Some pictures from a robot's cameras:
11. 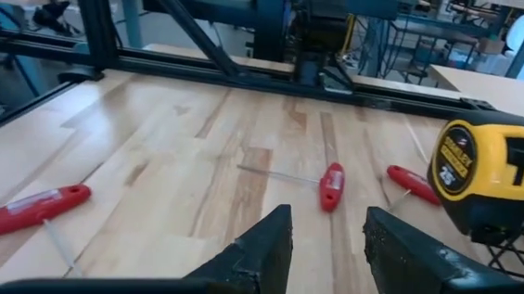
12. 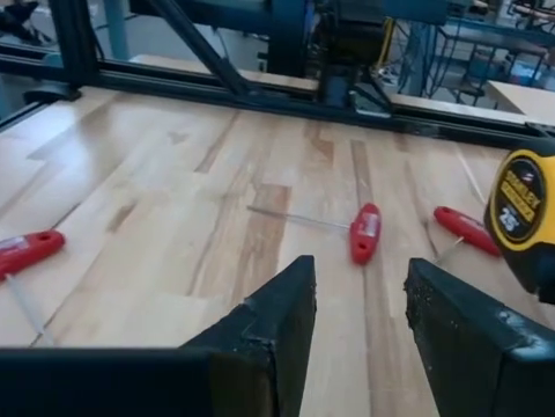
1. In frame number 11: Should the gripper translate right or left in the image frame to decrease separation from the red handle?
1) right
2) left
2
